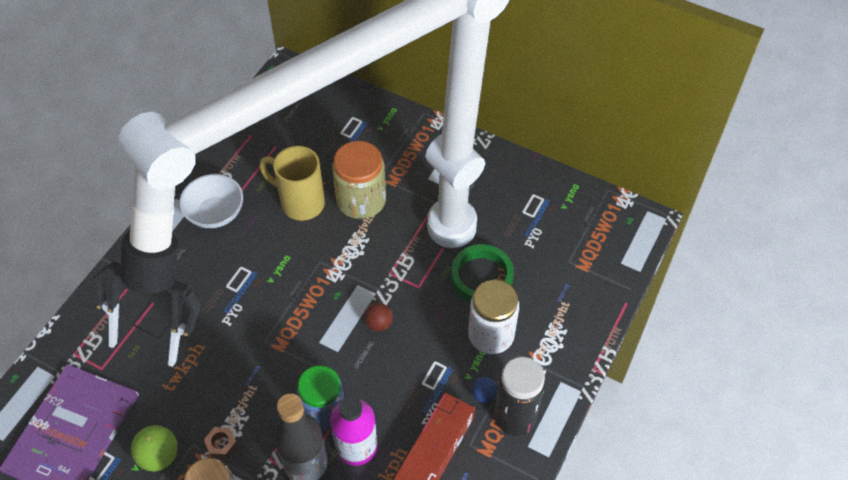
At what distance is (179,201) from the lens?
164.6 cm

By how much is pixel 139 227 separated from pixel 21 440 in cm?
46.2

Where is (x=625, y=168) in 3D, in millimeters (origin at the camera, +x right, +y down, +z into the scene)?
(324, -115, 1621)

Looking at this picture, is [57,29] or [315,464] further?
[57,29]

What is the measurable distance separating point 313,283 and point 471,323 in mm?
267

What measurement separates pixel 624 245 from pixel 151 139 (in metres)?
0.808

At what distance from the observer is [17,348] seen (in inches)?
87.40

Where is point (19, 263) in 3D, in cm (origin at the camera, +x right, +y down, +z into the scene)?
(-94.0, 5.5, 233.9)

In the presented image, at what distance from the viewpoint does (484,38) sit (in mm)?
1249

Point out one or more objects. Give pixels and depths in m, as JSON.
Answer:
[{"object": "mug", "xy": [301, 193], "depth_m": 1.565}, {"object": "ball", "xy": [484, 390], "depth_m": 1.429}]

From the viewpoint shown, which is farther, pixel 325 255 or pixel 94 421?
pixel 325 255

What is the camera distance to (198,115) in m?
1.110

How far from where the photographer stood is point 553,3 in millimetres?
1422

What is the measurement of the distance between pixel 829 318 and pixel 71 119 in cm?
190.2

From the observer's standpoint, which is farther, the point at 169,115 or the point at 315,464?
the point at 169,115

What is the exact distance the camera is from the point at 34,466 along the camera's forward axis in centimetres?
139.1

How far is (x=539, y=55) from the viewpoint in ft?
4.980

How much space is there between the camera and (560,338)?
4.962ft
